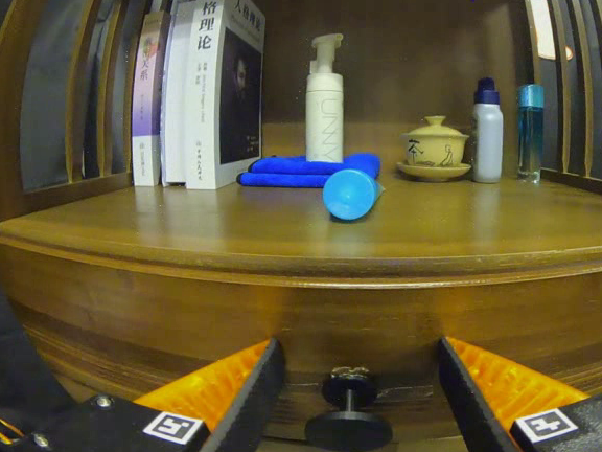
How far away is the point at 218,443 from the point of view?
0.240 feet

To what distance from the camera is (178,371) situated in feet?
0.54

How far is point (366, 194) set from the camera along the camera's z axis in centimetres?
20.7

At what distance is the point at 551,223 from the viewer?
17.3cm

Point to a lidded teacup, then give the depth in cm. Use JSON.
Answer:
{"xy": [435, 148], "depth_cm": 34.0}

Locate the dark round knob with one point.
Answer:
[349, 415]

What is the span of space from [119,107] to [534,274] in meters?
0.42

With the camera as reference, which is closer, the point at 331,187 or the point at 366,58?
the point at 331,187

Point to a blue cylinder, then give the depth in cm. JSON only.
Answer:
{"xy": [351, 193], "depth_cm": 20.7}

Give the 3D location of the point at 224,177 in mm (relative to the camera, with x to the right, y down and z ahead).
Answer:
(-84, -58, 360)

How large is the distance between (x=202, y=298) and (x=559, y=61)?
0.48 m

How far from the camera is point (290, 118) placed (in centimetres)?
47.4

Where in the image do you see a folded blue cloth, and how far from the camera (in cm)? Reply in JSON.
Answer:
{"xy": [292, 172], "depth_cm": 34.7}

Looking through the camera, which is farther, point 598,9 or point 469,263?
point 598,9

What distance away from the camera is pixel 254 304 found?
0.480ft

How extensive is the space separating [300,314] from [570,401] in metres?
0.11

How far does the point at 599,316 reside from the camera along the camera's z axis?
0.12 meters

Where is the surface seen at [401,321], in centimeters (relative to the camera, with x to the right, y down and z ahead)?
(4.2, 4.8, 13.7)

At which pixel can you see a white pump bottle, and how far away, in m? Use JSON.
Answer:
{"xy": [324, 104], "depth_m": 0.360}

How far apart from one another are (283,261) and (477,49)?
1.578 ft

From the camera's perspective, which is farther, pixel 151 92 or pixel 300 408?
pixel 151 92

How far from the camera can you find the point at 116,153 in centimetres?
34.9

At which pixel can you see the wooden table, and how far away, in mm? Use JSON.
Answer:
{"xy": [516, 224], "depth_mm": 179}
